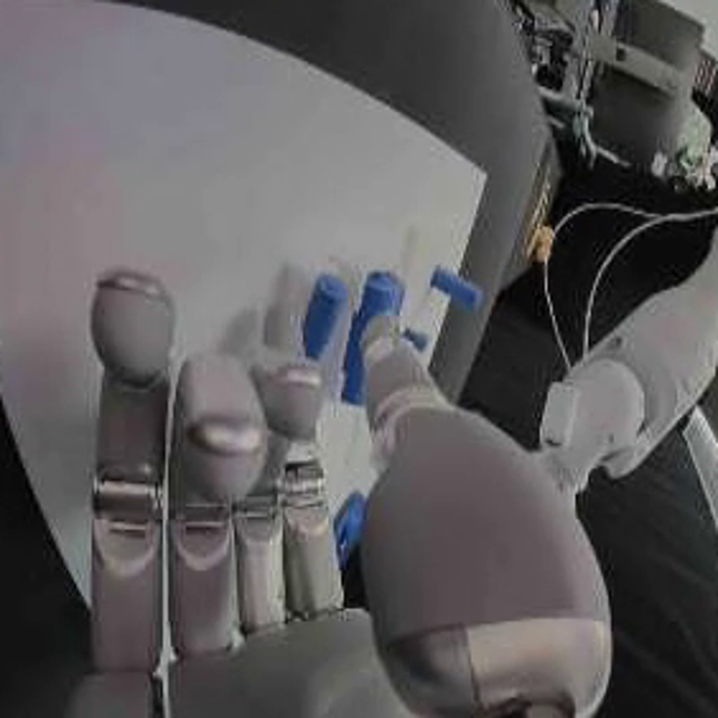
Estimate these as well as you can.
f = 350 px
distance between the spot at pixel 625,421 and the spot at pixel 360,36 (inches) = 12.8
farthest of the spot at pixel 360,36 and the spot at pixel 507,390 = spot at pixel 507,390
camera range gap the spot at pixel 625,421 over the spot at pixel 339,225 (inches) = 4.2
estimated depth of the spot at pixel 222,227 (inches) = 4.2
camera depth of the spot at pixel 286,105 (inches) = 4.3
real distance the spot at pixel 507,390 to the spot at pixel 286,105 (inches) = 74.4
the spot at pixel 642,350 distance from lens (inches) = 11.2
